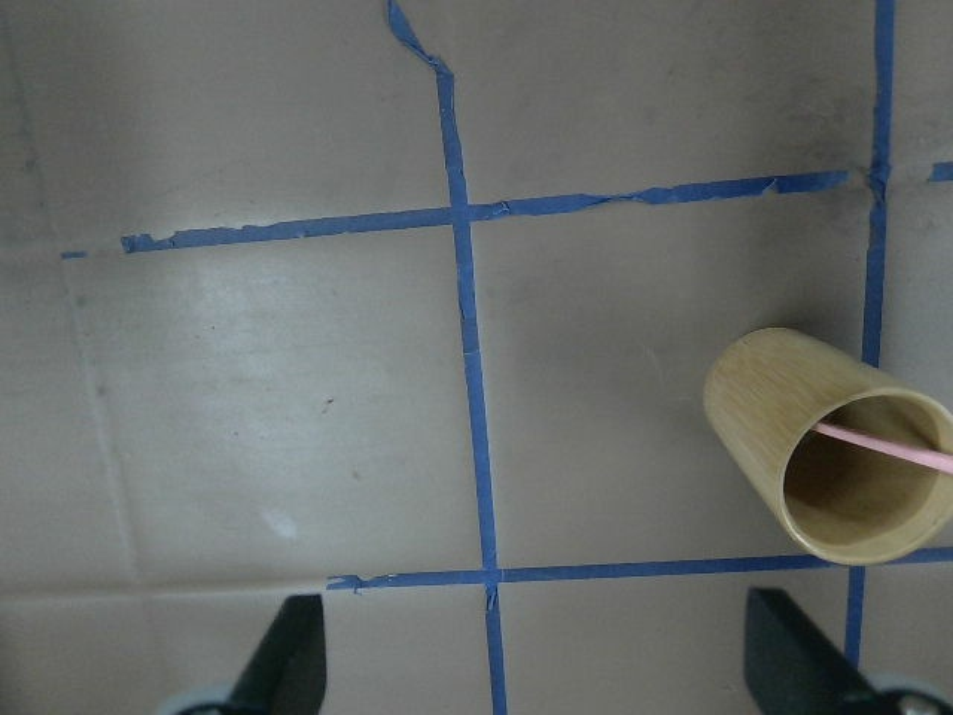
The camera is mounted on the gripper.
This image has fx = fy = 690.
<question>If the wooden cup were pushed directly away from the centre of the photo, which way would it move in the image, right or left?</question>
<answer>Right</answer>
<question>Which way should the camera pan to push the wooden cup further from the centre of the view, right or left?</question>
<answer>Left</answer>
